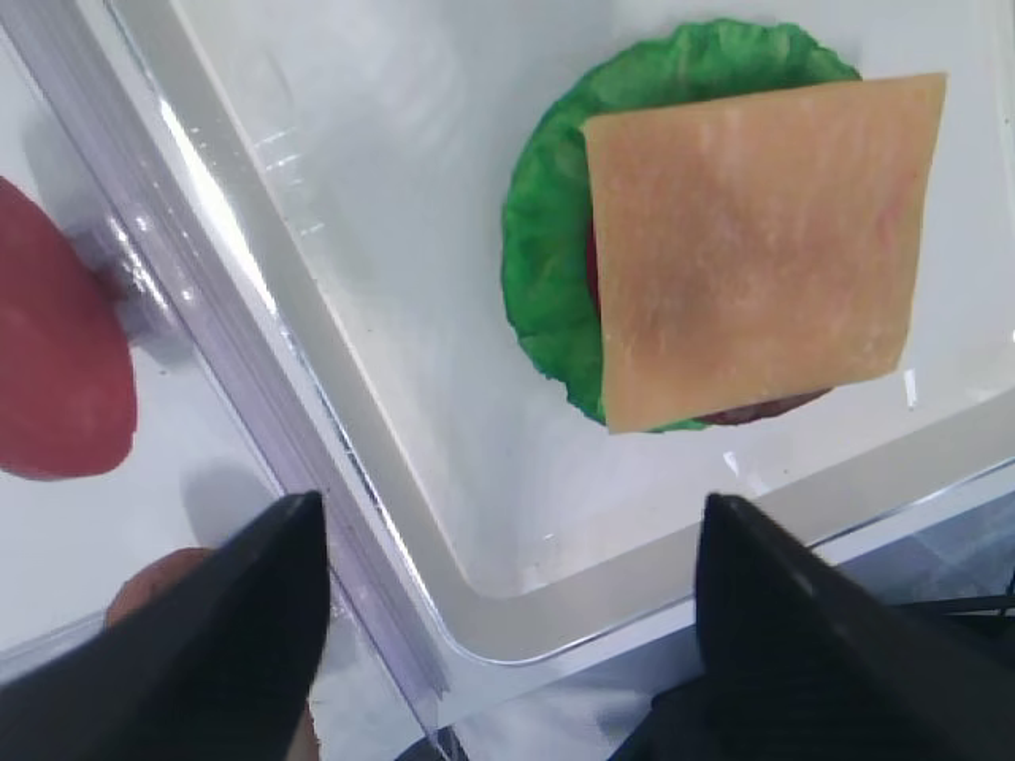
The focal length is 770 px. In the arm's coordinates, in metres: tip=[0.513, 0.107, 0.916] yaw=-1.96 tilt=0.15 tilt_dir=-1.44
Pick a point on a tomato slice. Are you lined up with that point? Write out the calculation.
Tomato slice: at (68, 395)
Where the gripper would land: (452, 312)
Gap right in the picture ~ -0.093 m
Gap up in the picture ~ -0.002 m
Picture right, in the arm's axes = (cos(yaw), sin(yaw)) = (cos(-1.96), sin(-1.96)) = (-0.379, -0.925)
Picture up, in the arm's axes = (-sin(yaw), cos(yaw)) = (0.925, -0.379)
Move = gap right * picture right + gap up * picture up = -0.093 * (-0.379, -0.925) + (-0.002) * (0.925, -0.379) = (0.033, 0.087) m
New position = tip + move = (0.513, 0.107) + (0.033, 0.087) = (0.546, 0.194) m
Length of the move = sqrt(0.033**2 + 0.087**2) = 0.093 m
Lined up (within 0.02 m)? 0.093 >= 0.02, so no
